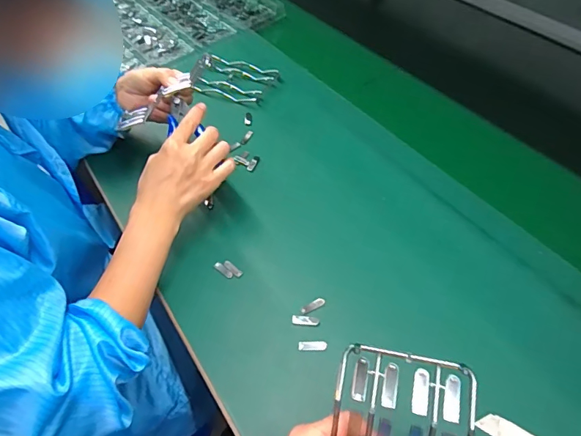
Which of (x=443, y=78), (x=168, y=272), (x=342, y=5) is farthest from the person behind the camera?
(x=342, y=5)

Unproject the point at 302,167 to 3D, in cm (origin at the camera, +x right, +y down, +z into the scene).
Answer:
(1.6, -7.2, 61.3)

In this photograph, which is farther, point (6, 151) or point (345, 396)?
point (6, 151)

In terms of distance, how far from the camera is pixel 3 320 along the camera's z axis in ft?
1.177

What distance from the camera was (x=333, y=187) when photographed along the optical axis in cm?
58.9

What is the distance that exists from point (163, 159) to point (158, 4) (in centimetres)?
62.2

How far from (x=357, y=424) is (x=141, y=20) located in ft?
2.950

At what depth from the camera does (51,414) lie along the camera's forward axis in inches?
14.43

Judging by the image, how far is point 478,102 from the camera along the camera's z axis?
70.10 inches

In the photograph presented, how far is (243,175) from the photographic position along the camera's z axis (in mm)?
612

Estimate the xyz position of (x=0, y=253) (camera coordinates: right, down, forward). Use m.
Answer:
(-0.238, 0.029, 0.355)

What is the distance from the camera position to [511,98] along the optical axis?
1674 millimetres

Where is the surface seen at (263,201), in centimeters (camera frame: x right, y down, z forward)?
(-3.7, -2.3, 59.3)

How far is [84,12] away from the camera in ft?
1.328

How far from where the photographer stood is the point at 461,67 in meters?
1.780

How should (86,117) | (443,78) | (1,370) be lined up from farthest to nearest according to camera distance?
1. (443,78)
2. (86,117)
3. (1,370)

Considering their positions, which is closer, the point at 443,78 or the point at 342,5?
the point at 443,78

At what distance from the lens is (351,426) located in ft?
0.980

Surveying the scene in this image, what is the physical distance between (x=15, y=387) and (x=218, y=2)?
83.3cm

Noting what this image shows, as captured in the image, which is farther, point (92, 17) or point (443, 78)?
point (443, 78)

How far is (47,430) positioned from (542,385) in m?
0.493

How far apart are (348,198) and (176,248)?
23.1 centimetres

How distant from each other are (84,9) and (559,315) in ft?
1.885
